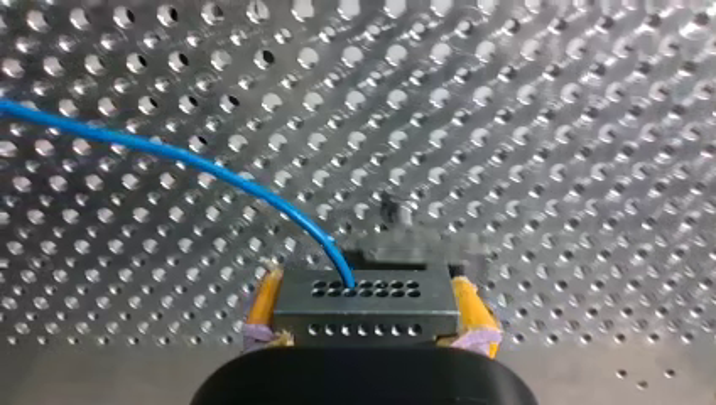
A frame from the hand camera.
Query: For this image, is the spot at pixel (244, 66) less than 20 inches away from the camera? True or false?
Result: True
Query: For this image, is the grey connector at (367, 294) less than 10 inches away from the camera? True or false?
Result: True
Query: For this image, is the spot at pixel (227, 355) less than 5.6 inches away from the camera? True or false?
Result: False
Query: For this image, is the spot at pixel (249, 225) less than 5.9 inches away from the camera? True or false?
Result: False
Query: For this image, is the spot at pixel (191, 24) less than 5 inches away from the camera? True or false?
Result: False
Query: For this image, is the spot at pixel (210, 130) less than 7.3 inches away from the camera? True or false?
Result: False
